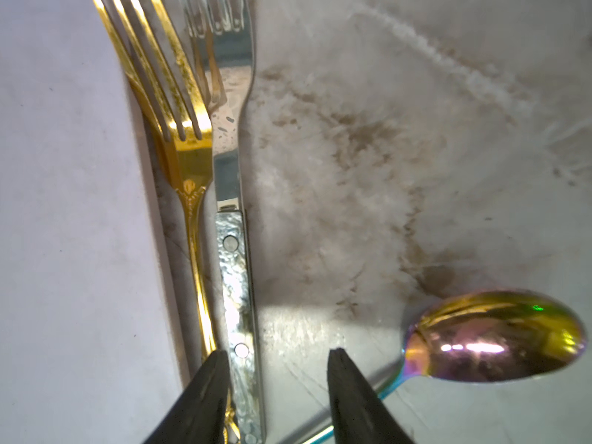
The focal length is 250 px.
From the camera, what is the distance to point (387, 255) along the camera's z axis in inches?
4.09

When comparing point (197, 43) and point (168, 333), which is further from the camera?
point (168, 333)

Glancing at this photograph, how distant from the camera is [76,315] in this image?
121mm

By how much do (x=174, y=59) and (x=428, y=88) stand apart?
0.096 m

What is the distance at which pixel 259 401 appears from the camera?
11.8 cm

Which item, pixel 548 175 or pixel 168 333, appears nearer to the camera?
pixel 548 175

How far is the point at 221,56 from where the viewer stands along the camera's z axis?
9.4 cm

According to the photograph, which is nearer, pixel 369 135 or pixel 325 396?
pixel 369 135

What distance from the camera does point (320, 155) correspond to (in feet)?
0.323

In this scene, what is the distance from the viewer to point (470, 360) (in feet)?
0.313

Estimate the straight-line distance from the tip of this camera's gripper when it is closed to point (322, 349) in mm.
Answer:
26

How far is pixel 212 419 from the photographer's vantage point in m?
0.075

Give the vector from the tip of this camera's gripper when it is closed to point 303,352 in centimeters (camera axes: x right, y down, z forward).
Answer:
(0.9, 0.6, 2.0)

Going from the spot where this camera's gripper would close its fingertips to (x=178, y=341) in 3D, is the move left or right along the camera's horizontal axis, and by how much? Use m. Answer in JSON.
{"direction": "left", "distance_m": 0.052}

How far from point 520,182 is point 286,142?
8.6cm

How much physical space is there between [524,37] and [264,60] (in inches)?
3.43

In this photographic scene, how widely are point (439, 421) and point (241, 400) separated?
3.57 inches

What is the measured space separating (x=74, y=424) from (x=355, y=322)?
0.558 feet

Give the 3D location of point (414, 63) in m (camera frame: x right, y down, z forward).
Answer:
(0.041, -0.052, 0.090)

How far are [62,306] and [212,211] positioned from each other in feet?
0.316

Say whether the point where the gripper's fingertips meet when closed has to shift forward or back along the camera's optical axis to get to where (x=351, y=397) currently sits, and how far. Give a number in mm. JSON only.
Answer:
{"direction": "back", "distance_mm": 25}

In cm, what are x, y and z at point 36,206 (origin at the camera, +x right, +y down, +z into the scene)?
(-12.6, -0.7, 11.1)

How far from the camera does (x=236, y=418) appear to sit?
4.84 inches

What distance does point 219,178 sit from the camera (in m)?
0.102

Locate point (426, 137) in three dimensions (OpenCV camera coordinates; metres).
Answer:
(0.047, -0.029, 0.094)
